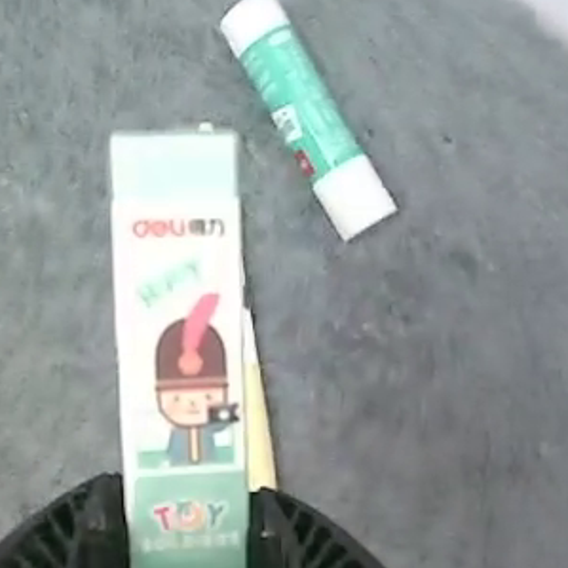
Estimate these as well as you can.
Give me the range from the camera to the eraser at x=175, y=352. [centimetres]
12.6

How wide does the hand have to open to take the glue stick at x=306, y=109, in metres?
0.021

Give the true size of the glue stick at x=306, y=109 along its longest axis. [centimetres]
8.5

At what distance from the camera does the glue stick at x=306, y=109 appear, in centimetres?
28.2

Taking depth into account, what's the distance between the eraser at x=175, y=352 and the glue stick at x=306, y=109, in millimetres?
179

